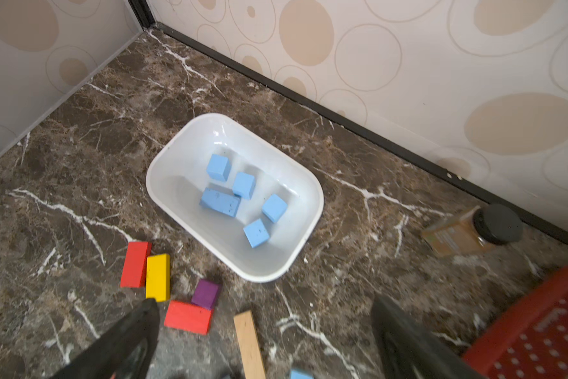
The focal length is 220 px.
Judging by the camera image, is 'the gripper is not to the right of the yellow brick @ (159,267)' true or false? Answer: false
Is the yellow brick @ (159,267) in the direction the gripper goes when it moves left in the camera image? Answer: yes
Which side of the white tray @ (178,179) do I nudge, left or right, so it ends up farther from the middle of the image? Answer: right
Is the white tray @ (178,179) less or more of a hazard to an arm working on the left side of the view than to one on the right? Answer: more
